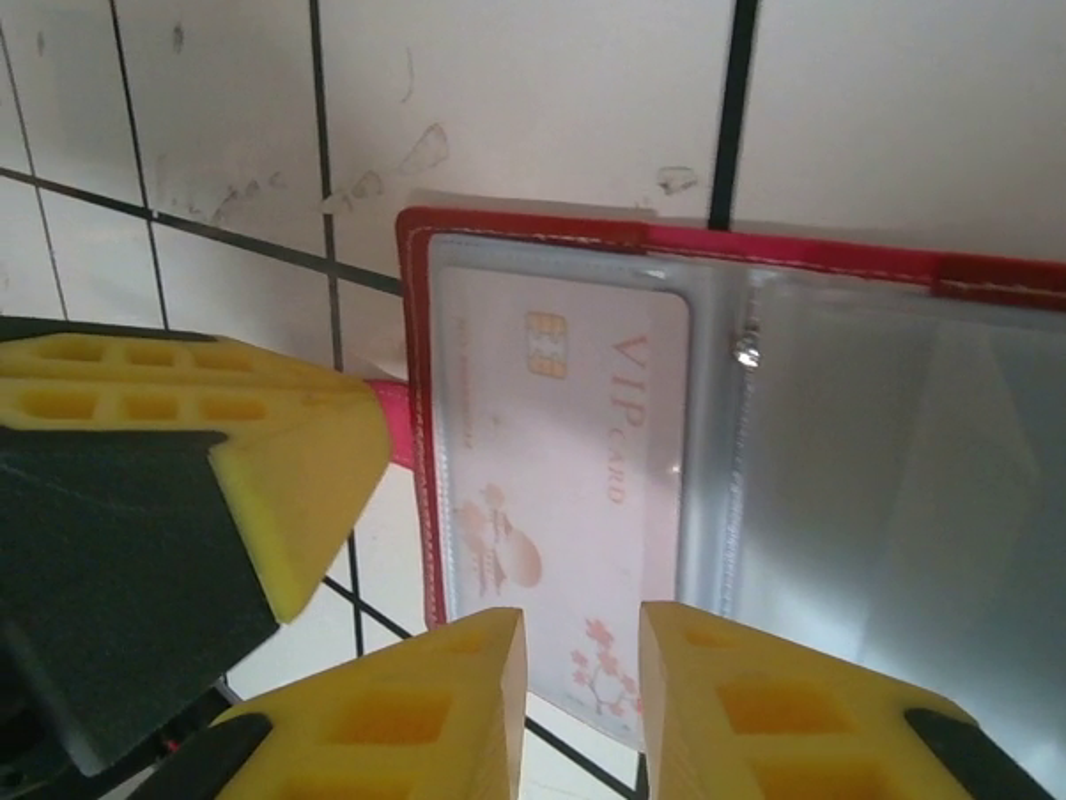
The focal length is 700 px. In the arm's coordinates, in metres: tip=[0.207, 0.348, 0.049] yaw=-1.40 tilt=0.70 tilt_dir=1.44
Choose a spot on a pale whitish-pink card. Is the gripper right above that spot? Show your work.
Pale whitish-pink card: pixel (560, 374)
Spot straight below the gripper: (698, 548)
Gap right in the picture ≈ -0.028 m
Gap up in the picture ≈ 0.026 m
Picture right, in the arm's axes = (cos(yaw), sin(yaw)) = (cos(-1.40), sin(-1.40)) = (0.170, -0.985)
Picture up, in the arm's axes = (-sin(yaw), cos(yaw)) = (0.985, 0.170)
Move = gap right × picture right + gap up × picture up = -0.028 × (0.170, -0.985) + 0.026 × (0.985, 0.170) = (0.021, 0.032) m
Goal = tip + move = (0.207, 0.348) + (0.021, 0.032) = (0.228, 0.380) m
Length of the move = √(0.021² + 0.032²) = 0.038 m
Lined up (within 0.02 m)? 0.038 ≥ 0.02, so no
